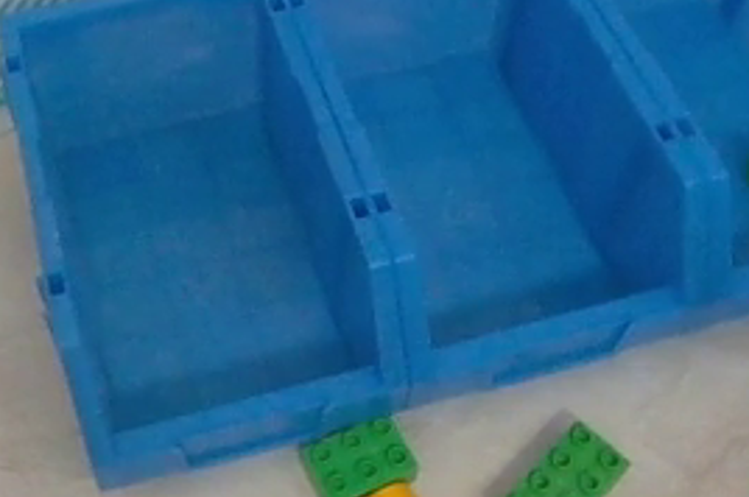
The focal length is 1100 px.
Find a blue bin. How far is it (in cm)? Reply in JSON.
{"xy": [222, 308], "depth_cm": 60.2}
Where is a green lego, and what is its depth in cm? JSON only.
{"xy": [557, 492], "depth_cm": 51.5}
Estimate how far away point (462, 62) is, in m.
0.689
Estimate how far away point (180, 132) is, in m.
0.671
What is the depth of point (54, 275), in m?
0.495
